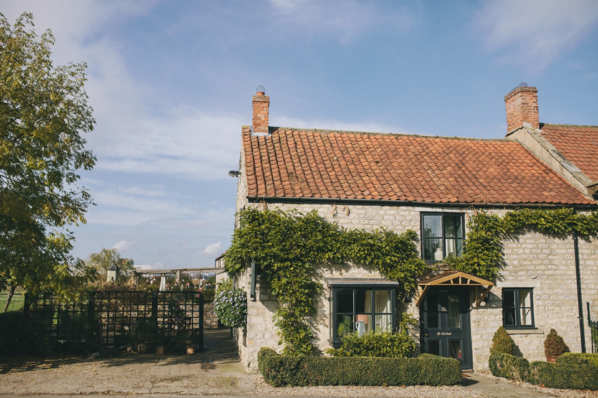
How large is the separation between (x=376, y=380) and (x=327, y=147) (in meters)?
7.54

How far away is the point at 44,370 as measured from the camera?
11.4 metres

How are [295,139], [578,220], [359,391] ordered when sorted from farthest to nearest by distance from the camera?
[295,139], [578,220], [359,391]

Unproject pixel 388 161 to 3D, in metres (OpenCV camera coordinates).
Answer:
(2.86, -1.20, 14.62)

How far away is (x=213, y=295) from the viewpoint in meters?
21.1

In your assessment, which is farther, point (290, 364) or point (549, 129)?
point (549, 129)

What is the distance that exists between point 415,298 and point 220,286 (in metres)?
7.68

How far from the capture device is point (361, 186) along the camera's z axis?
12875 mm

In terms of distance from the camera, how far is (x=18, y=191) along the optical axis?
10.7 meters

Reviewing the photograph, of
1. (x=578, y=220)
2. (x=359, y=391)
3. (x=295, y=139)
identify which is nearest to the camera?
(x=359, y=391)

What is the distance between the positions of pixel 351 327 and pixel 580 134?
39.9 feet

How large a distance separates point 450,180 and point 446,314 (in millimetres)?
4006

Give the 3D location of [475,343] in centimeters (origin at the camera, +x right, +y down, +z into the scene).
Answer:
(477, 391, 1234)

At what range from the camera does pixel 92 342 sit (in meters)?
13.4

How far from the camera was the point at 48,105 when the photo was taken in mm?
11062

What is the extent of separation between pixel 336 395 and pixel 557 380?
524 cm

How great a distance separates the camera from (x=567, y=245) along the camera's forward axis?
42.8 ft

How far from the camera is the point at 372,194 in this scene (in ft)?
41.2

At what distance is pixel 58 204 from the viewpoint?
453 inches

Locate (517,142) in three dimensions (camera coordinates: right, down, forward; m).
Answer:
(8.11, -2.10, 17.00)

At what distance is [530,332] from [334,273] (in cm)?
570

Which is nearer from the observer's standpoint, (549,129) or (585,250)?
(585,250)

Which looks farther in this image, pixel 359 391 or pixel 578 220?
pixel 578 220
